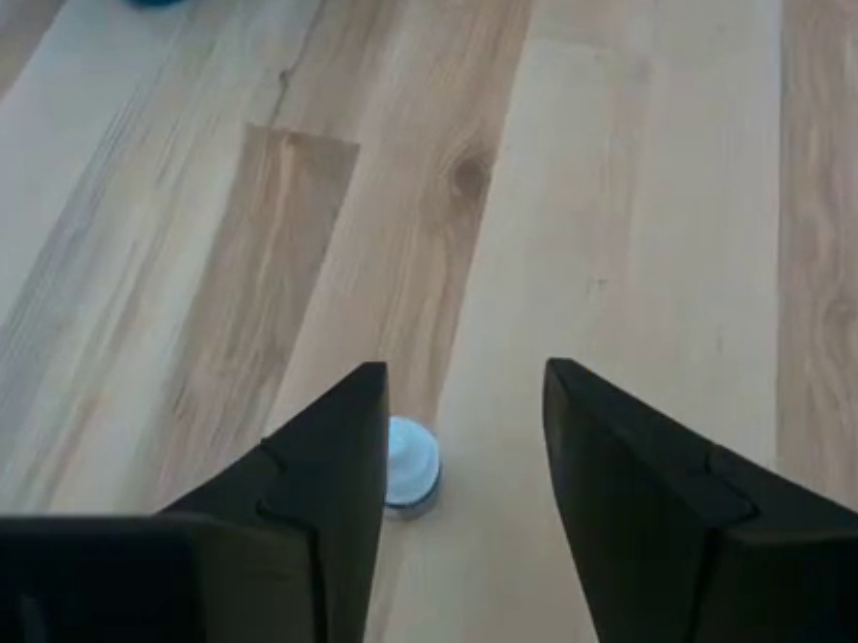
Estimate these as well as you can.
Measured only along the gripper's pointing direction, how far away from the fingertips is the white cap? [inches] Answer: 1.1 inches.
Side offset from my fingertips to the white cap? [inches] Answer: 0.4 inches left.
